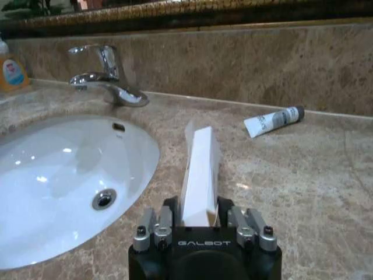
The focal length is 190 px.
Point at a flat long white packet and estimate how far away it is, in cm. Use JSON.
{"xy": [199, 166], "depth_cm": 23.5}
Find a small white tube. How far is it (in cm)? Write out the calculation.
Location: (272, 121)
Opposite edges: (246, 129), (304, 111)
Apparent span = √((304 - 246)² + (129 - 111)²) = 61 px
Real span ≈ 11.7 cm
Depth = focal length · real span / apparent span = 190 · 11.7 / 61 = 36.4 cm
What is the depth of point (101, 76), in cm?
46.0
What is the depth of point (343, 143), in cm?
30.6
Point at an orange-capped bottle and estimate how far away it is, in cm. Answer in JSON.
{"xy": [10, 71], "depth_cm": 72.2}
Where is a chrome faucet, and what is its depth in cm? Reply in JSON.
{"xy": [110, 81], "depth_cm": 46.8}
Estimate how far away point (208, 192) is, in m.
0.202
